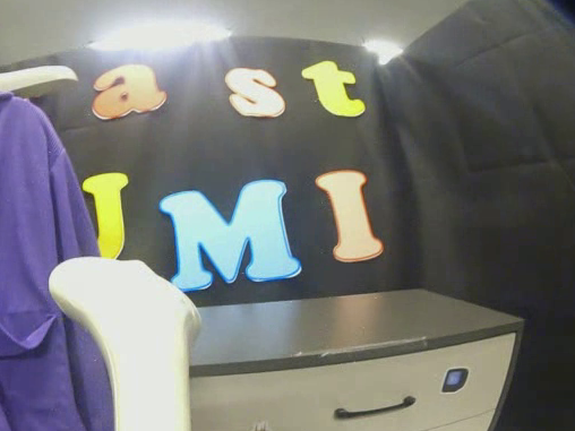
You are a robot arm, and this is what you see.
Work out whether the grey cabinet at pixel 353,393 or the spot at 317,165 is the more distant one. The spot at 317,165
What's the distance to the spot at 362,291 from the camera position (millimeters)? Approx. 1039 mm
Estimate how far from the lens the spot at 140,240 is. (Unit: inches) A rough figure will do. Approx. 37 in
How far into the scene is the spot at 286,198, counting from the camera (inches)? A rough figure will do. Approx. 42 in
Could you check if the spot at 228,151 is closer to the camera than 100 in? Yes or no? Yes
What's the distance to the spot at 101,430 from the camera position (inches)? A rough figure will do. Approx. 13 in
